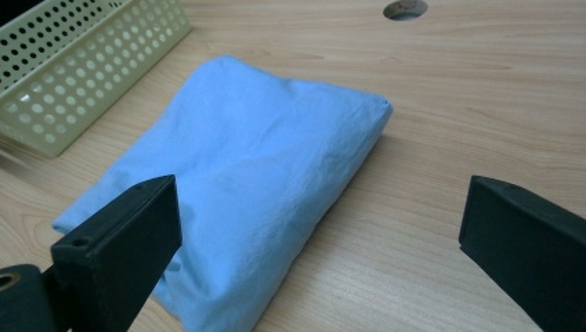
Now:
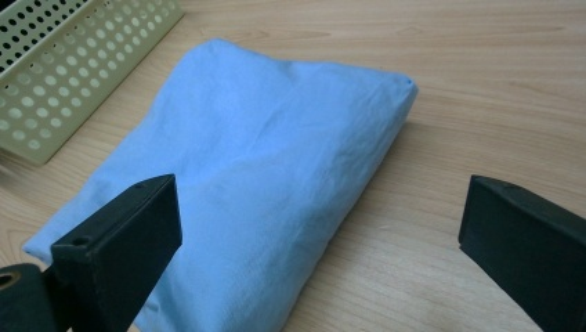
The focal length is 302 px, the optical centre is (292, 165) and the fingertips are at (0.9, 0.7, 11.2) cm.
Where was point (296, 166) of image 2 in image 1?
[292, 164]
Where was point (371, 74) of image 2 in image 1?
[355, 94]
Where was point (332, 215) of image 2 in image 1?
[319, 203]
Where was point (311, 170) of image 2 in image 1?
[304, 167]
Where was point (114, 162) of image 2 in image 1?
[131, 155]
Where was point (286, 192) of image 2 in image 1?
[283, 183]
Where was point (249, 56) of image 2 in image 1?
[255, 72]
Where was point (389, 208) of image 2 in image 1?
[365, 203]
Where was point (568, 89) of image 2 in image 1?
[510, 116]
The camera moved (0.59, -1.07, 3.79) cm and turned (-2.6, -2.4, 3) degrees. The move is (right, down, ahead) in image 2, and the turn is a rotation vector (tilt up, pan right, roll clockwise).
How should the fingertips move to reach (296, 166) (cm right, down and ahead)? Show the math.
In image 1: (292, 164)
Lens distortion: small
Without the rotation = (292, 164) rotated by (2.6, 2.4, -3) degrees = (304, 150)
Parallax in y = 150 − 166 = -16 px
Pixels from centre = 150 − 165 = -15 px
Depth = (focal length × move down − pixels from centre × move ahead) / parallax = (302 × (-1.07) − (-15) × 3.79) / (-16) = (-323.14 − (-56.85)) / (-16) = -266.29 / (-16) = 16.6 cm
Right of the camera = (x − centre x) × depth / focal length = (296 − 292) × 16.6 / 302 = 0.2 cm
Down from the camera = (y − centre y) × depth / focal length = (166 − 165) × 16.6 / 302 = 0.1 cm
From the fingertips = (right, down, depth) − fingertips = (0.2, 0.1, 16.6) − (0.9, 0.7, 11.2) = (-0.7, -0.6, 5.4) cm
Would closing now pinch that exact spot? no
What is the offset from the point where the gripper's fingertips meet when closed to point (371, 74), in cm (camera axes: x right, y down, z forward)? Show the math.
In image 1: (355, 94)
Lens distortion: small
Without the rotation = (355, 94) rotated by (2.6, 2.4, -3) degrees = (365, 75)
Parallax in x = 365 − 371 = -6 px, too small to triangulate
Estimated depth ≈ 18.2 cm
Right of the camera = (x − centre x) × depth / focal length = (371 − 292) × 18.2 / 302 = 4.8 cm
Down from the camera = (y − centre y) × depth / focal length = (74 − 165) × 18.2 / 302 = -5.5 cm
From the fingertips = (right, down, depth) − fingertips = (4.8, -5.5, 18.2) − (0.9, 0.7, 11.2) = (3.9, -6.2, 7.0) cm
Would closing now pinch that exact spot? no
